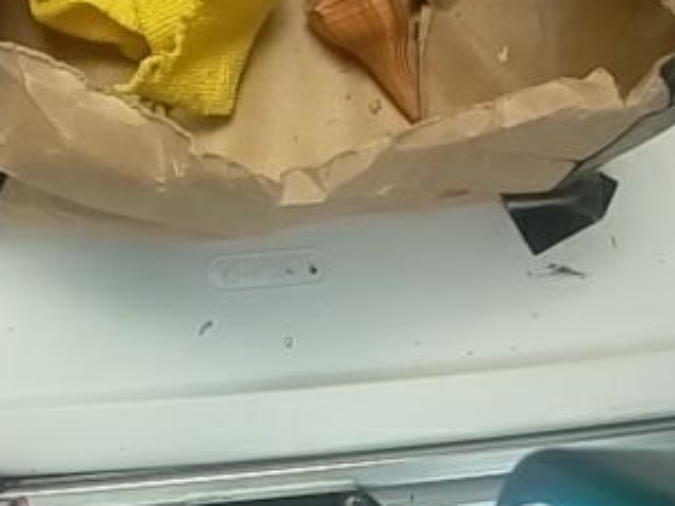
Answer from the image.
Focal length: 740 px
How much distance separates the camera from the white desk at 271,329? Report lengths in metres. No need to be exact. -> 0.28 m
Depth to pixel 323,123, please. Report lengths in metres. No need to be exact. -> 0.29 m
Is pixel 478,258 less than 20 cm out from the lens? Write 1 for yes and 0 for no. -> 0
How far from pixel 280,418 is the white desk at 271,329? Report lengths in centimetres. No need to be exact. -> 3 cm
